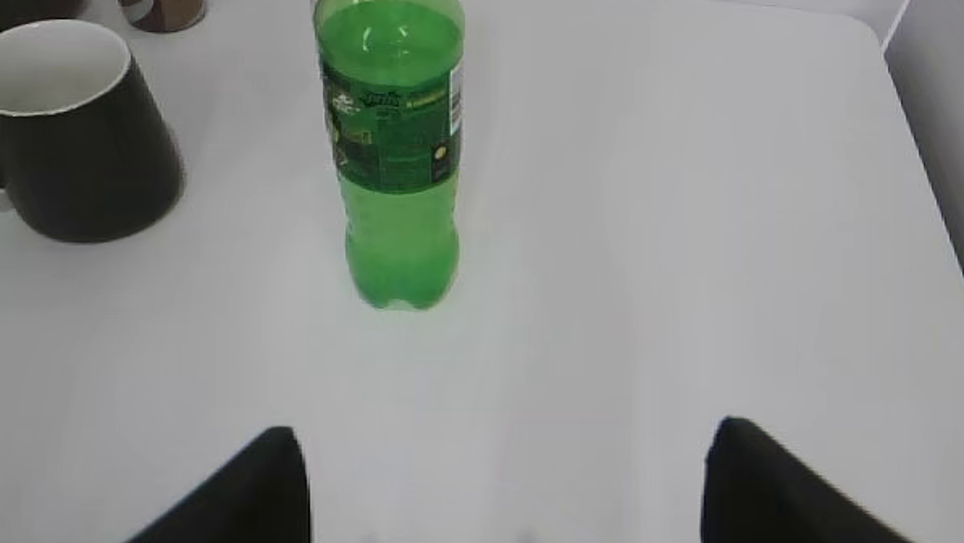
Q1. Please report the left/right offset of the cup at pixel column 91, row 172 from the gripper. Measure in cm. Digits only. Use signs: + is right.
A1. -19.7

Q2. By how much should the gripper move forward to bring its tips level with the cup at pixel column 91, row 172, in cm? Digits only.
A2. 28.4

